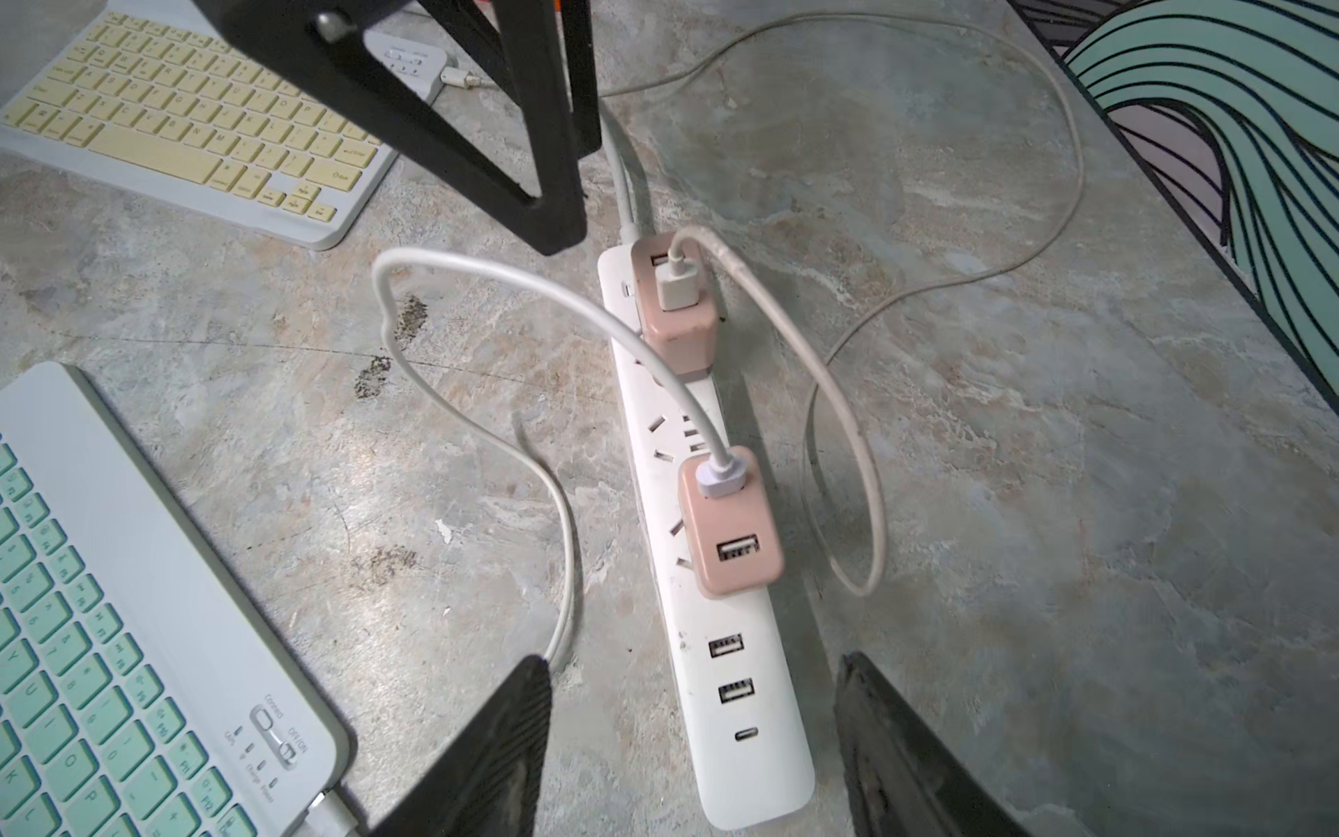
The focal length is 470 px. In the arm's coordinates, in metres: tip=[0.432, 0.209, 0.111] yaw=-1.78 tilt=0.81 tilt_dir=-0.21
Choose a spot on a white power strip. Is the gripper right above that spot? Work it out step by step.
White power strip: at (732, 675)
Spot straight below the gripper: (684, 645)
Error right in the image: about 0.017 m
Error up in the image: about -0.010 m
Image right, in the arm's axes = (cos(yaw), sin(yaw)) = (cos(-1.78), sin(-1.78)) = (-0.208, -0.978)
Image up, in the arm's axes = (-sin(yaw), cos(yaw)) = (0.978, -0.208)
Move = error right * image right + error up * image up = 0.017 * (-0.208, -0.978) + (-0.010) * (0.978, -0.208) = (-0.013, -0.015) m
Target = tip + move = (0.432, 0.209) + (-0.013, -0.015) = (0.419, 0.194) m
Distance to move = sqrt((-0.013)^2 + (-0.015)^2) = 0.01985 m
Lined up (within 0.02 m)? 0.01985 < 0.02, so yes
